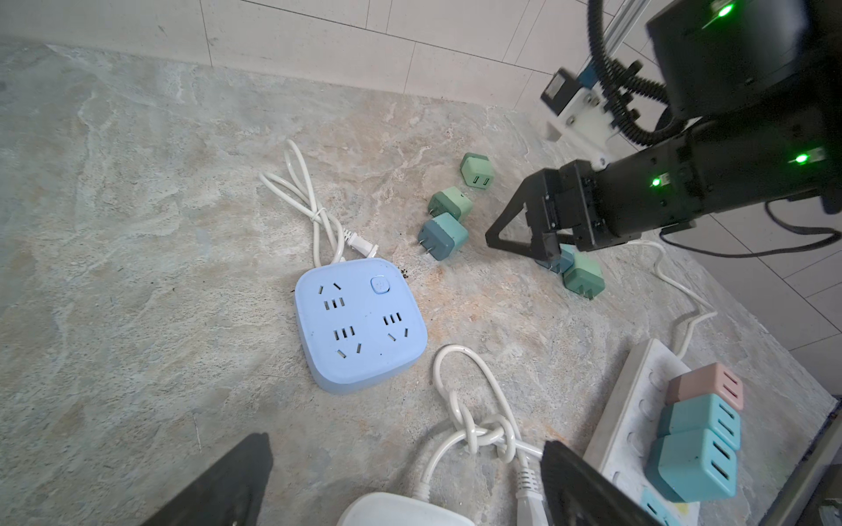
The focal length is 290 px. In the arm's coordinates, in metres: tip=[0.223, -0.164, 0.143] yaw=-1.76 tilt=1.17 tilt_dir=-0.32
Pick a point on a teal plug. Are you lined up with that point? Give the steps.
Teal plug: pixel (442, 234)
Going straight down, the gripper lands at: (343, 497)
Error right in the image ≈ 0.077 m
Error up in the image ≈ 0.225 m
Image right, in the arm's axes = (cos(yaw), sin(yaw)) = (cos(-1.76), sin(-1.76)) = (-0.188, -0.982)
Image up, in the arm's axes = (-sin(yaw), cos(yaw)) = (0.982, -0.188)
Move = error right × image right + error up × image up = 0.077 × (-0.188, -0.982) + 0.225 × (0.982, -0.188) = (0.206, -0.118) m
Goal = tip + move = (0.223, -0.164) + (0.206, -0.118) = (0.429, -0.282) m
Distance to move = √(0.206² + (-0.118)²) = 0.237 m
Lined up (within 0.02 m)? 0.237 ≥ 0.02, so no
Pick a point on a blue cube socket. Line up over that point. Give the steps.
Blue cube socket: pixel (361, 322)
Going straight down, the gripper lands at: (343, 497)
Error right in the image ≈ -0.005 m, after correcting for the viewing angle (in raw pixels, the point is right of the landing spot)
Error up in the image ≈ 0.104 m
Image right, in the arm's axes = (cos(yaw), sin(yaw)) = (cos(-1.76), sin(-1.76)) = (-0.188, -0.982)
Image up, in the arm's axes = (-sin(yaw), cos(yaw)) = (0.982, -0.188)
Move = error right × image right + error up × image up = -0.005 × (-0.188, -0.982) + 0.104 × (0.982, -0.188) = (0.103, -0.015) m
Goal = tip + move = (0.223, -0.164) + (0.103, -0.015) = (0.326, -0.179) m
Distance to move = √(0.103² + (-0.015)²) = 0.104 m
Lined up before moving (within 0.02 m)? 0.104 ≥ 0.02, so no
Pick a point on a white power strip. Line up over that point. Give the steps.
White power strip: pixel (627, 428)
Going straight down, the gripper lands at: (343, 497)
Error right in the image ≈ 0.238 m
Error up in the image ≈ 0.047 m
Image right, in the arm's axes = (cos(yaw), sin(yaw)) = (cos(-1.76), sin(-1.76)) = (-0.188, -0.982)
Image up, in the arm's axes = (-sin(yaw), cos(yaw)) = (0.982, -0.188)
Move = error right × image right + error up × image up = 0.238 × (-0.188, -0.982) + 0.047 × (0.982, -0.188) = (0.001, -0.243) m
Goal = tip + move = (0.223, -0.164) + (0.001, -0.243) = (0.224, -0.407) m
Distance to move = √(0.001² + (-0.243)²) = 0.243 m
Lined up before moving (within 0.02 m)? 0.243 ≥ 0.02, so no
